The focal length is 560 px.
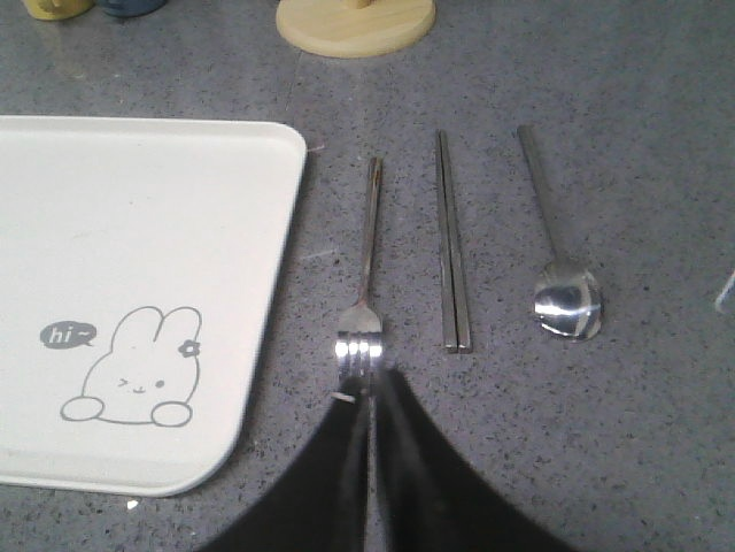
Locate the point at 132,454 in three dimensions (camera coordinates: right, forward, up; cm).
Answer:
(-11.0, 27.2, -9.1)

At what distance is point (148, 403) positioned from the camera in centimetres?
28.8

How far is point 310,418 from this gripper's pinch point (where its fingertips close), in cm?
17.3

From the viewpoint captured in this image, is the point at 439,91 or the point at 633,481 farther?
the point at 439,91

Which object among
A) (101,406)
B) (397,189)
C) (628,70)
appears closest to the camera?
(101,406)

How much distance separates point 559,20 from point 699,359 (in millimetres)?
349

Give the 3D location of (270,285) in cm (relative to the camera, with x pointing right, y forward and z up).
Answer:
(-5.3, 31.9, -1.3)

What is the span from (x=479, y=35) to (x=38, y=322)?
1.357ft

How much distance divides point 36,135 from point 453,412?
37.2 cm

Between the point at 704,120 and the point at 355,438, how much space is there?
0.430 metres

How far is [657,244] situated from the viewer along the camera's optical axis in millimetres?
341

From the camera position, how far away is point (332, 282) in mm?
334

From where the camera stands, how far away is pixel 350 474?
78 millimetres

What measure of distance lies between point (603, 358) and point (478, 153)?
171 millimetres

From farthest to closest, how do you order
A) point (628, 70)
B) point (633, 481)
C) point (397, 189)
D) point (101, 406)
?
1. point (628, 70)
2. point (397, 189)
3. point (101, 406)
4. point (633, 481)

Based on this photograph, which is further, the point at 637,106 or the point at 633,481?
the point at 637,106

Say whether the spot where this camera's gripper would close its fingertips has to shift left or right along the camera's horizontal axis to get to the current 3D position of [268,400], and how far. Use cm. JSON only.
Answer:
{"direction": "left", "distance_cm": 5.2}

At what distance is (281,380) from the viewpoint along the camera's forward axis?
0.294 m

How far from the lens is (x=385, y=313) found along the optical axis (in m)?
0.319

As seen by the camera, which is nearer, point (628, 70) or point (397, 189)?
point (397, 189)

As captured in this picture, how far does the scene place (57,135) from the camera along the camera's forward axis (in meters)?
0.432

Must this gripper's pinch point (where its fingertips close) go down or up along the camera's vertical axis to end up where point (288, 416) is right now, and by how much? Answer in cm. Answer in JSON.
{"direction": "down", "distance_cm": 4.4}

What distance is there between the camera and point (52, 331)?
0.318 meters

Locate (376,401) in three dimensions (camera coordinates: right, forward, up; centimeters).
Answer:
(0.2, 10.1, -2.5)

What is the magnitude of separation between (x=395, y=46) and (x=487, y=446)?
0.356 m

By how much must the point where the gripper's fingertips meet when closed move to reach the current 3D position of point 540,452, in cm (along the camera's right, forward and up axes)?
(7.9, 14.9, -5.6)

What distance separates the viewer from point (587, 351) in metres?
0.297
